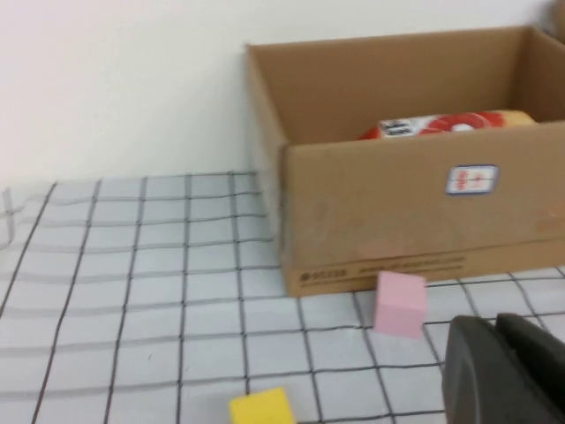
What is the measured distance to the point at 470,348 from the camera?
0.096 metres

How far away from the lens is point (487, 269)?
18.66 inches

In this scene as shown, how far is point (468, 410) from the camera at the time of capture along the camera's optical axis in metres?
0.097

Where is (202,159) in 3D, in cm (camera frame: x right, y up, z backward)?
(-8.7, 6.7, -60.2)

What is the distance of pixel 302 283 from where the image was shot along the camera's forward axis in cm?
44.3

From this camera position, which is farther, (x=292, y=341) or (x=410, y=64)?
(x=410, y=64)

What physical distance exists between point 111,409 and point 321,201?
0.206 m

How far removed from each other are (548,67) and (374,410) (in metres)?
0.385

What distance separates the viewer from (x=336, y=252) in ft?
1.389

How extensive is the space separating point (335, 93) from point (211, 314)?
0.268 metres

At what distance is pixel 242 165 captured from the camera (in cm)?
61.4

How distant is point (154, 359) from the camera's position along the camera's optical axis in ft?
1.325

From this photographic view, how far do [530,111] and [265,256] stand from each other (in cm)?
32.2

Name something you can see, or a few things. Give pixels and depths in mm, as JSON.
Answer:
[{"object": "pink cube", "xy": [399, 303], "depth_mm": 406}]

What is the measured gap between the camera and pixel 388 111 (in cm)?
58.3

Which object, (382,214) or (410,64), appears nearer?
(382,214)

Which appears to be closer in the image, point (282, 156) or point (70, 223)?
point (282, 156)

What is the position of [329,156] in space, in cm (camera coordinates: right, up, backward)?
(3.5, 4.3, -36.6)
